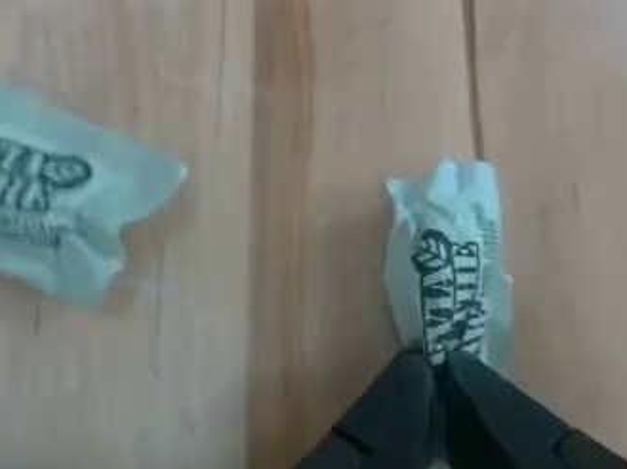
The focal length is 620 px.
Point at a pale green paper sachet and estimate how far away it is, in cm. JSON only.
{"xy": [444, 279], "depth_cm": 10.8}
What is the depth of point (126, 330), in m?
0.11
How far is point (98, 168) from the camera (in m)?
0.11
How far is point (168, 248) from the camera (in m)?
0.11
